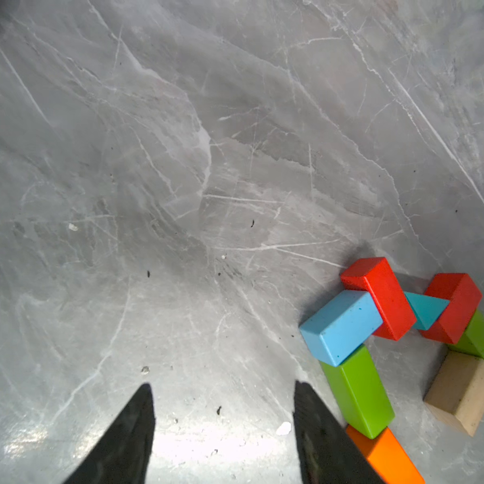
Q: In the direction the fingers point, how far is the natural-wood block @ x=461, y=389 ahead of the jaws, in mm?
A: 101
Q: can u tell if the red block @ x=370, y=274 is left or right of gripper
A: right
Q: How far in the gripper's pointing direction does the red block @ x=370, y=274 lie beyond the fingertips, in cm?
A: 12.3
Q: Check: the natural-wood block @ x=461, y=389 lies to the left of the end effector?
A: no
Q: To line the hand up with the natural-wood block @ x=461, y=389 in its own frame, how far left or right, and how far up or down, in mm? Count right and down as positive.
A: 208, 134
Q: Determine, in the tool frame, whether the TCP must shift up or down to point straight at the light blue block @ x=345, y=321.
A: down
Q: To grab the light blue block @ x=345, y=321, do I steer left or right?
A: right
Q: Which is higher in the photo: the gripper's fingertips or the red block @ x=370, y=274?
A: the red block @ x=370, y=274
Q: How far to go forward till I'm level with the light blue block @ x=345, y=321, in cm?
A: 9.8
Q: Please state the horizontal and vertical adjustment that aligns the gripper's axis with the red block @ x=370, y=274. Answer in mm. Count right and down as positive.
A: 111, 33
